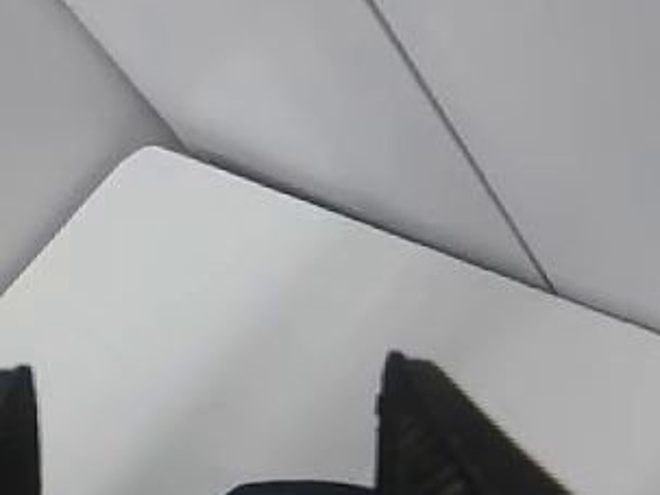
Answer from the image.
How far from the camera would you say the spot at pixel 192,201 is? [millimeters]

Close to 760 millimeters.

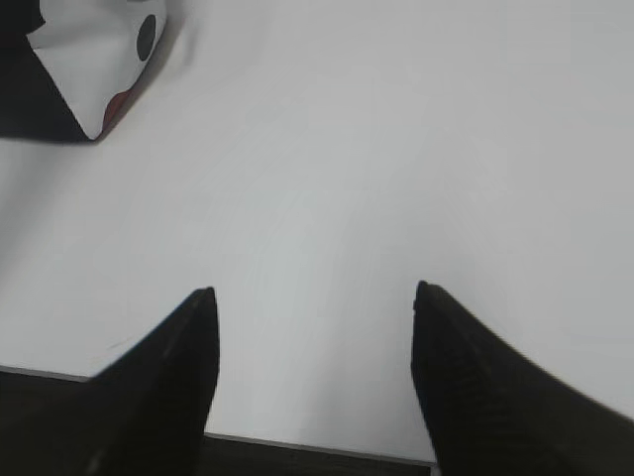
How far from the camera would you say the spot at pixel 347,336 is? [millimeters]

Close to 353 millimeters.

